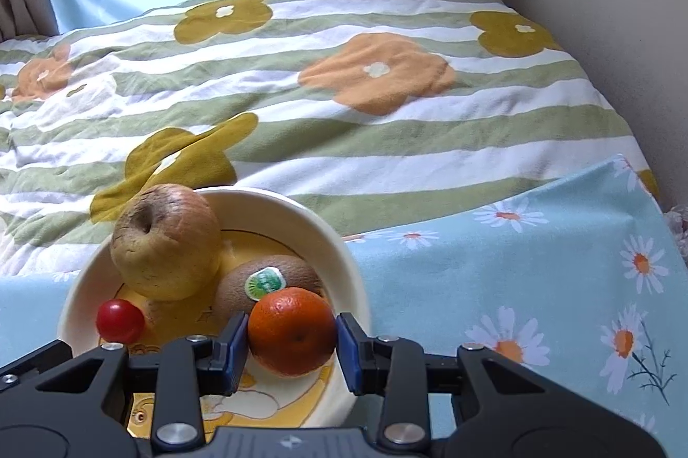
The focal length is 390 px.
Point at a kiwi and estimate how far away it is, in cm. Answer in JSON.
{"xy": [269, 279], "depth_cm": 21.0}
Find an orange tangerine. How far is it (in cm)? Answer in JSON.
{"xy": [291, 338], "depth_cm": 12.5}
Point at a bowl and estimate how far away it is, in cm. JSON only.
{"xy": [337, 248], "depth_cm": 22.3}
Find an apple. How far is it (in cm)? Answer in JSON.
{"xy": [164, 248], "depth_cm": 20.7}
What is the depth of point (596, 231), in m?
0.232
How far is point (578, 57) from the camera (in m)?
0.724
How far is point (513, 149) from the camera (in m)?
0.498
